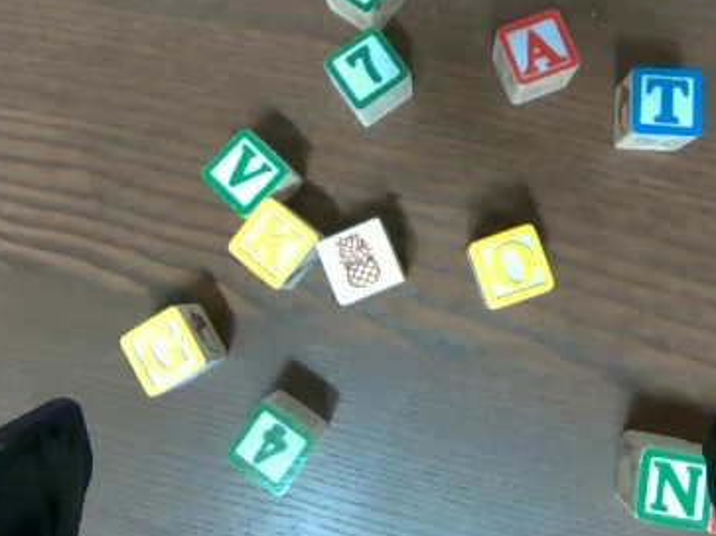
(1) Which way, left or right, is the wrong direction to pan the camera to centre the blank yellow cube seen at (174, 347)?
Solution: Right
(2) Along the camera's left-right direction, which way would the yellow-faced cube seen at (507, 257) have to move to get farther from the blank yellow cube seen at (174, 347): right or left?
Solution: Right
(3) If y increases upward from the bottom of the image, is the y of the blank yellow cube seen at (174, 347) minus the y of the yellow-faced cube seen at (507, 257) negative or positive?
Solution: Negative
